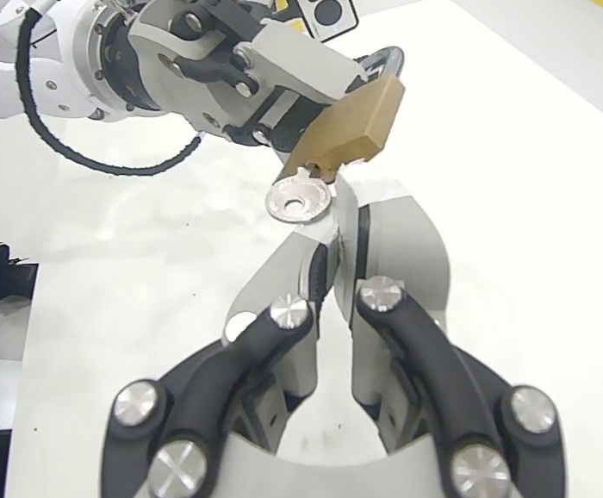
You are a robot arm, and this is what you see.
How much distance separates the camera from point (515, 27)? [millimeters] Answer: 1817
What is the distance between point (515, 27) and point (575, 58), measured point to point? [millimeters] Answer: 364
Depth of point (79, 126) from the viewer? [millimeters] Answer: 525
For this image, determine the depth of point (9, 204). [millimeters] Answer: 1506
Point (65, 344) closer than point (575, 58)? Answer: yes
Depth to point (438, 146), please. [millimeters] Answer: 417
Has point (255, 28) got more than 300 millimetres of space between it and the camera? Answer: no
Any idea how far point (79, 126) is from point (255, 28)? [millimeters] Answer: 463
